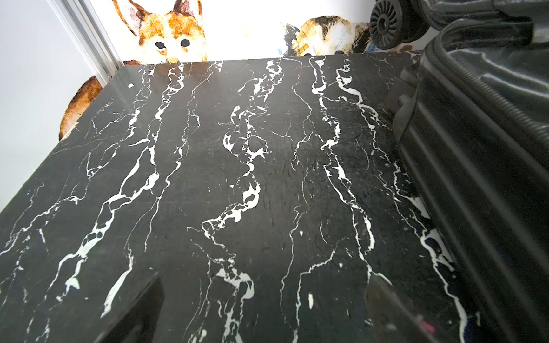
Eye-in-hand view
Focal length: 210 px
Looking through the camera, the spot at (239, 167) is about 222mm away.
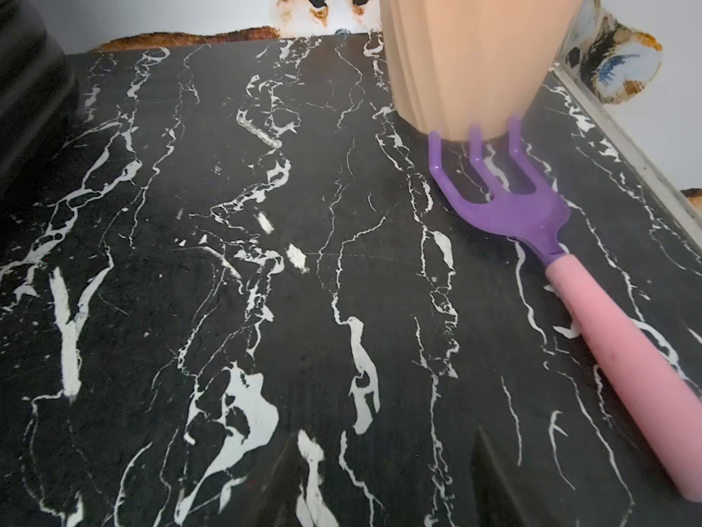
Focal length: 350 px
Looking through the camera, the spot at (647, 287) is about 174mm away.
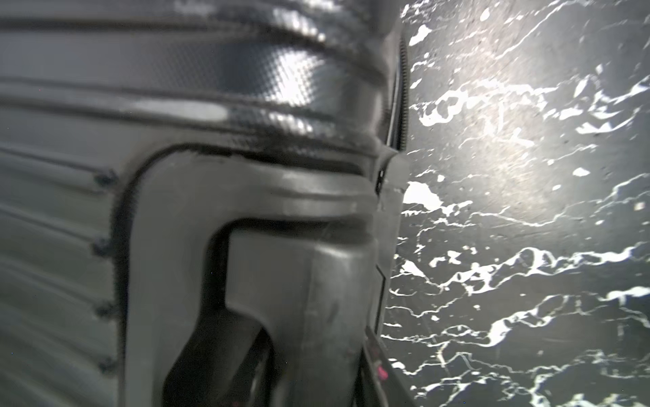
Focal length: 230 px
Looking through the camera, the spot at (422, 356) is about 256mm away.
